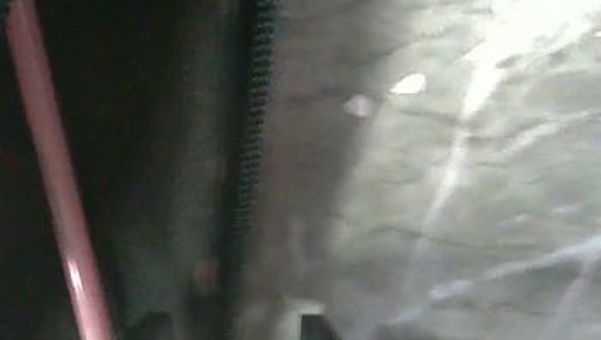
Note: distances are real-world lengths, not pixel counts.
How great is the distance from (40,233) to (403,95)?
0.083 m

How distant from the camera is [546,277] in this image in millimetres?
120

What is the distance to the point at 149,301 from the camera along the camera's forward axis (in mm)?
162

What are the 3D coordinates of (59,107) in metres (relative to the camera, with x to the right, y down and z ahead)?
(-0.049, -0.013, 0.151)

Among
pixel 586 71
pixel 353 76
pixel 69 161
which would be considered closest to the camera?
pixel 586 71

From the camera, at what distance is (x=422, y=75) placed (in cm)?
12.2

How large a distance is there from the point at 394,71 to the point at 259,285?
0.192ft

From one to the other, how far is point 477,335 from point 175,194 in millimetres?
65

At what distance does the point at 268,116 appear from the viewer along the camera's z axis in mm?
144

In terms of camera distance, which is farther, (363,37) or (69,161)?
(69,161)

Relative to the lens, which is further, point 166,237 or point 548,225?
point 166,237

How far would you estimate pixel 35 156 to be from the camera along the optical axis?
15.2cm

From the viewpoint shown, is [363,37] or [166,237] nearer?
[363,37]

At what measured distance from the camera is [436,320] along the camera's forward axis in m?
0.135

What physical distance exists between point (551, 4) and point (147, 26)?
0.237 ft

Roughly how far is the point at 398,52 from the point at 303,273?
0.051 metres

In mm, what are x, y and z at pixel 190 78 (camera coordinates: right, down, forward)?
(-21, -17, 143)

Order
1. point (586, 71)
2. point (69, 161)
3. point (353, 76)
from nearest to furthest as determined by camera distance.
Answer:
point (586, 71)
point (353, 76)
point (69, 161)

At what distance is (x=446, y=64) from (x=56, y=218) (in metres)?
0.087

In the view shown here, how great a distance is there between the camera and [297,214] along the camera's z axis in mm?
147

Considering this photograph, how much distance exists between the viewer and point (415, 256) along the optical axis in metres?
0.134

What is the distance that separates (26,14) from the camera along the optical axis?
143 millimetres

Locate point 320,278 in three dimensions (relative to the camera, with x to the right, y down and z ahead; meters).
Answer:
(0.004, 0.022, 0.148)
